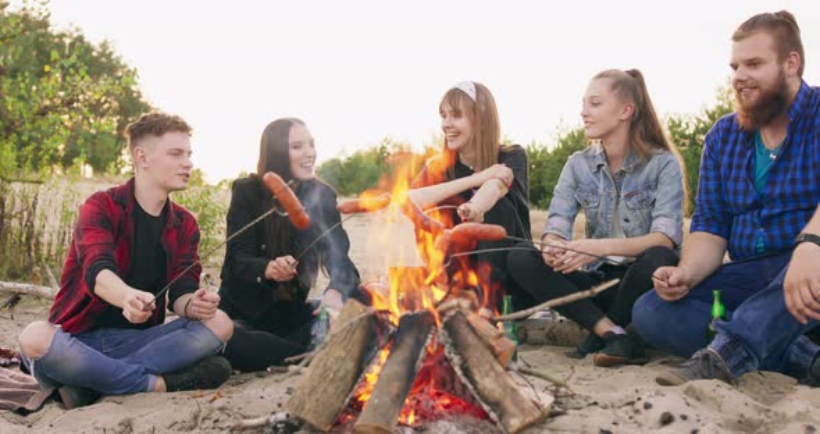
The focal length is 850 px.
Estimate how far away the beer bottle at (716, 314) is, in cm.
474.2
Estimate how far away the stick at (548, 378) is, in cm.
360.2
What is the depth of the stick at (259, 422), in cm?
360.7
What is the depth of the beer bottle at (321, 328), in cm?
533.8
